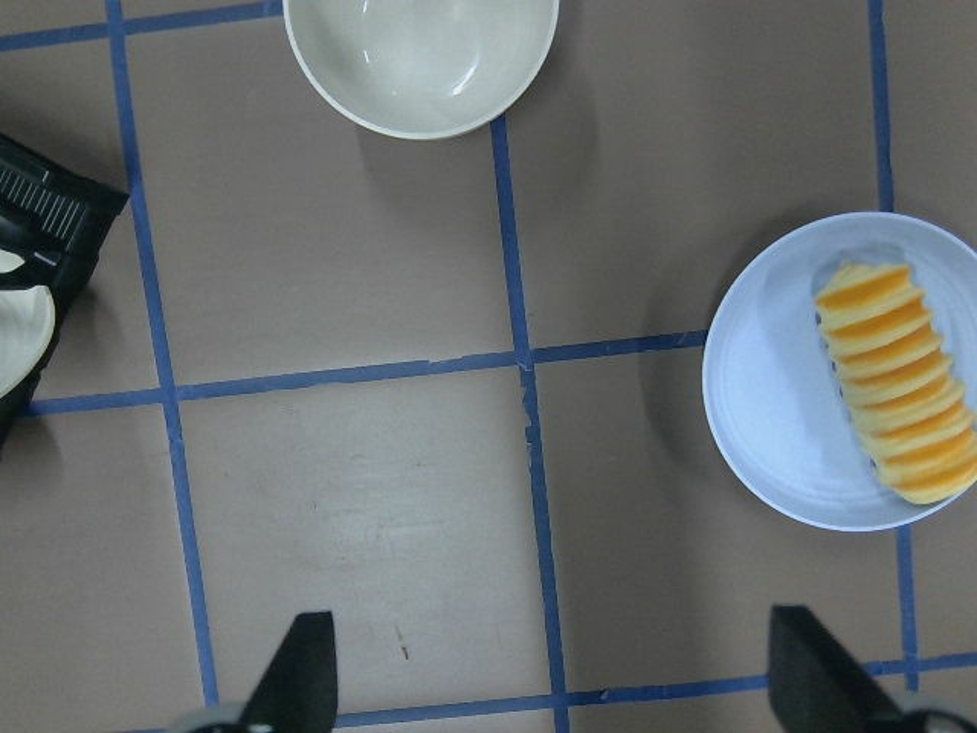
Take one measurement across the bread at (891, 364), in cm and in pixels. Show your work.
Real span ≈ 15.6 cm
Edge pixels: (848, 263), (947, 495)
Span in the image = √((947 − 848)² + (495 − 263)²) = 252 px
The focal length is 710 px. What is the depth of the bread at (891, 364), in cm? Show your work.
Depth = focal length × real span / span in the image = 710 × 15.6 / 252 = 44.0 cm
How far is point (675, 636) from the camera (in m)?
0.484
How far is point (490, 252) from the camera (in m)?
0.461
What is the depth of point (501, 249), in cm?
46.1
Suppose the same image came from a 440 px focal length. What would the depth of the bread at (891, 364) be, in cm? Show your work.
Depth = focal length × real span / span in the image = 440 × 15.6 / 252 = 27.2 cm
